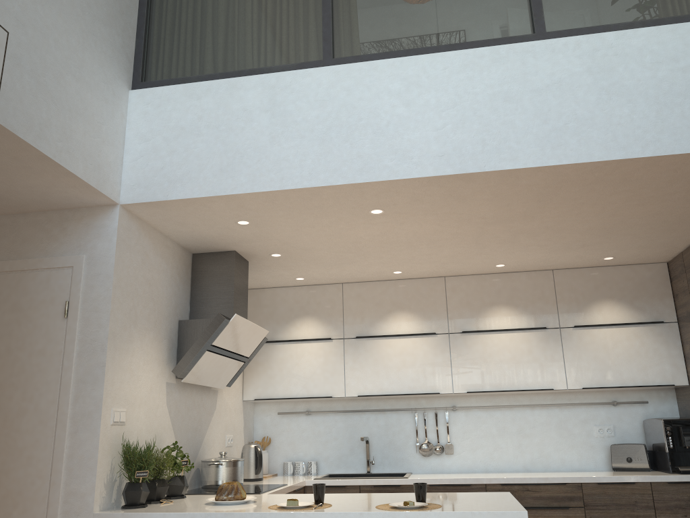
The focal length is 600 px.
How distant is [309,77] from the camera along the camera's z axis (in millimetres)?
3253

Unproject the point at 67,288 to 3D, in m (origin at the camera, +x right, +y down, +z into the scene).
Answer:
(-1.46, 0.15, 3.15)

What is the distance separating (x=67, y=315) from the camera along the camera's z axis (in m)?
3.11

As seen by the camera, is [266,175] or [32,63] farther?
[266,175]

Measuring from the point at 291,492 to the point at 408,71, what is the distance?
282 cm

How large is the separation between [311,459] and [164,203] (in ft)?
9.10

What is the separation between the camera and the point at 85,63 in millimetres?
3009

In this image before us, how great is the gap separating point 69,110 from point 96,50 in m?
0.47

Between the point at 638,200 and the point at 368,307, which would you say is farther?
the point at 368,307

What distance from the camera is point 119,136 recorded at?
329cm

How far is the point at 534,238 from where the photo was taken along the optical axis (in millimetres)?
4005

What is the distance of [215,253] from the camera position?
4119mm

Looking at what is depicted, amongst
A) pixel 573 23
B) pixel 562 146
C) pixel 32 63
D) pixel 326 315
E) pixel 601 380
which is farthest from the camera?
pixel 326 315

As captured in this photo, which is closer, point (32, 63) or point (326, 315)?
point (32, 63)

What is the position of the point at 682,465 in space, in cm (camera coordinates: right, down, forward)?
(235, 143, 416)

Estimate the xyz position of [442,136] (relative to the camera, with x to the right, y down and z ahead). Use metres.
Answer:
(0.49, -0.62, 3.03)

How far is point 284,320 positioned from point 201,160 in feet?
7.04

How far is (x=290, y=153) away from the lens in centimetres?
315

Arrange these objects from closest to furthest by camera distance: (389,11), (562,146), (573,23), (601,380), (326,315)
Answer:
(562,146) → (573,23) → (389,11) → (601,380) → (326,315)

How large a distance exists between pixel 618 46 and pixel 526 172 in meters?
0.79

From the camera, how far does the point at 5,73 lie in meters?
2.43

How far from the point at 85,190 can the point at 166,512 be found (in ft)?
5.32

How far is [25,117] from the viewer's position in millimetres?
2537
